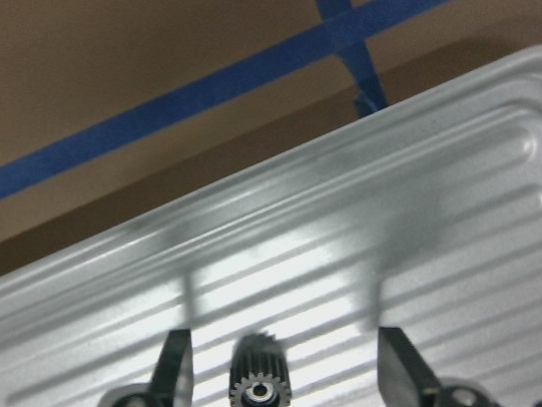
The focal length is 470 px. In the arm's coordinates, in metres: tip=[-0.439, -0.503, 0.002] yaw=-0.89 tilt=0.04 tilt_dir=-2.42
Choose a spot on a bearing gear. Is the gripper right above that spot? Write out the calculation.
Bearing gear: at (259, 385)
Spot straight below the gripper: (282, 343)
Error right in the picture ≈ -0.008 m
Error up in the picture ≈ -0.012 m
Picture right, in the arm's axes = (cos(yaw), sin(yaw)) = (cos(-0.89), sin(-0.89)) = (0.629, -0.777)
Picture up, in the arm's axes = (-sin(yaw), cos(yaw)) = (0.777, 0.629)
Move = error right * picture right + error up * picture up = -0.008 * (0.629, -0.777) + (-0.012) * (0.777, 0.629) = (-0.014, -0.001) m
Goal = tip + move = (-0.439, -0.503) + (-0.014, -0.001) = (-0.453, -0.504) m
Length of the move = sqrt((-0.014)^2 + (-0.001)^2) = 0.014 m
Lined up (within 0.02 m)? 0.014 < 0.02, so yes
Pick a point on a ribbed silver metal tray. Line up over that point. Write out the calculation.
Ribbed silver metal tray: at (449, 224)
Spot straight below the gripper: (282, 343)
Error right in the picture ≈ 0.057 m
Error up in the picture ≈ 0.043 m
Picture right, in the arm's axes = (cos(yaw), sin(yaw)) = (cos(-0.89), sin(-0.89)) = (0.629, -0.777)
Picture up, in the arm's axes = (-sin(yaw), cos(yaw)) = (0.777, 0.629)
Move = error right * picture right + error up * picture up = 0.057 * (0.629, -0.777) + 0.043 * (0.777, 0.629) = (0.069, -0.017) m
Goal = tip + move = (-0.439, -0.503) + (0.069, -0.017) = (-0.370, -0.520) m
Length of the move = sqrt(0.069^2 + (-0.017)^2) = 0.071 m
Lined up to begin with (within 0.02 m)? 0.071 >= 0.02, so no
